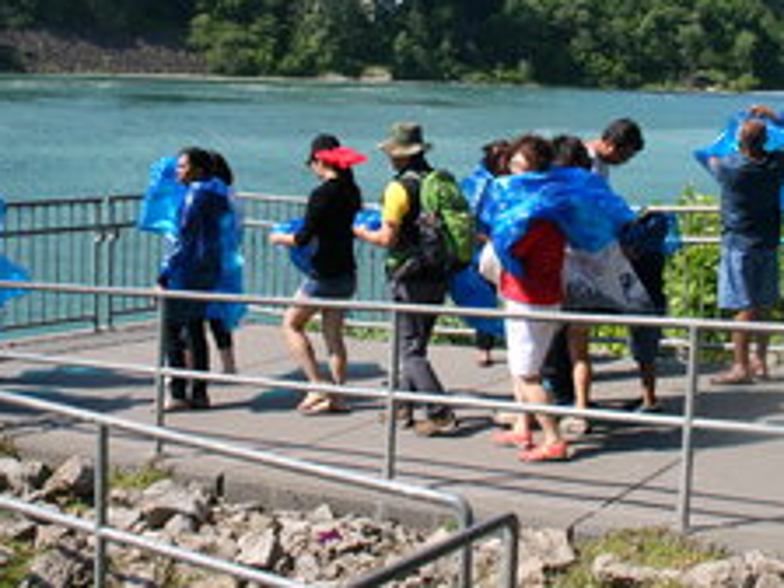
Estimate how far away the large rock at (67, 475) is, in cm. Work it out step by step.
Endpoints: (42, 485), (93, 485)
Real size ≈ 20.9 cm
Apparent size = 93 - 42 = 51 px
Focal length ≈ 1420 px
Depth = focal length × real size / apparent size = 1420 × 20.9 / 51 = 581.9 cm
